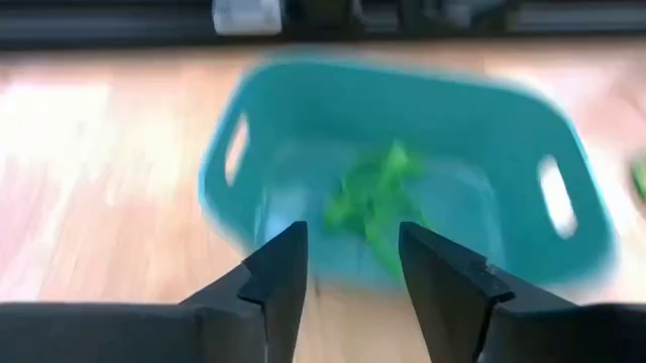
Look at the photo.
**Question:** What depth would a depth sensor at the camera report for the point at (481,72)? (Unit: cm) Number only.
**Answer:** 26.4

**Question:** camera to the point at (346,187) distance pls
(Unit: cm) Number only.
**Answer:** 18.4

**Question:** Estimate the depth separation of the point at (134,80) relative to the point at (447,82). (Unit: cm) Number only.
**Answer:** 7.3

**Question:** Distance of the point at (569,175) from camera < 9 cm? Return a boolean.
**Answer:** false

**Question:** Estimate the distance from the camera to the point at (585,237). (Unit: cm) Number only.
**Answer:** 12.7

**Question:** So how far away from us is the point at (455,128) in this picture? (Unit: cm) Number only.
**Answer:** 17.8

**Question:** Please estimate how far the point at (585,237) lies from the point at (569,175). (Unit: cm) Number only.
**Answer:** 3.0

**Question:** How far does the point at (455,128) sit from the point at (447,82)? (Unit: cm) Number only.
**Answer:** 2.8

